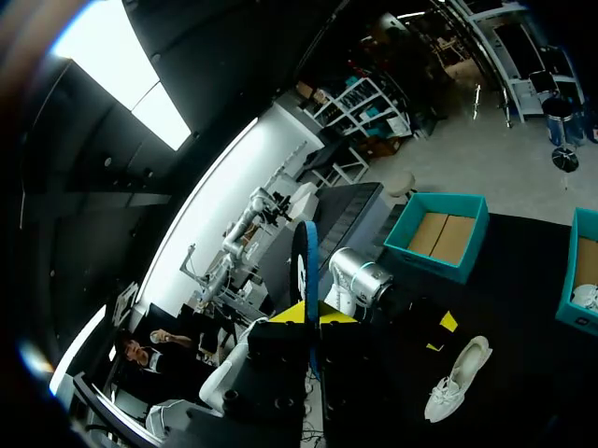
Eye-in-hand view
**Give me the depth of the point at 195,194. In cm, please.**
400.7 cm

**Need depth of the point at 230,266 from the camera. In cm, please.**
165.2 cm

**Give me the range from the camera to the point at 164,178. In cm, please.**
352.7 cm

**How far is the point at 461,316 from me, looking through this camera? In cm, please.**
46.7 cm

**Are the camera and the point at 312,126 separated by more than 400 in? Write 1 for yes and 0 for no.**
0

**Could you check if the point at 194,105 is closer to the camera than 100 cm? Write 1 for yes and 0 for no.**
0

